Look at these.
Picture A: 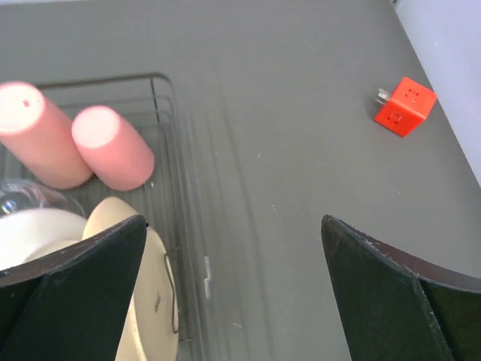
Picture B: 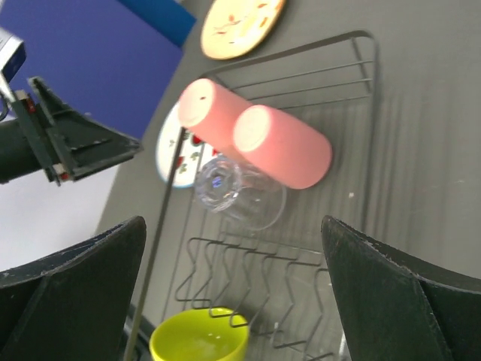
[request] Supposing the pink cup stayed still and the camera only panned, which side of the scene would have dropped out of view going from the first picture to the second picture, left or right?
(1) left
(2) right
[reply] 2
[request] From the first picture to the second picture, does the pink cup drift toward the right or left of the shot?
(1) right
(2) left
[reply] 1
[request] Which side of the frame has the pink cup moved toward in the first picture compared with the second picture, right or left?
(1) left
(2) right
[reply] 1
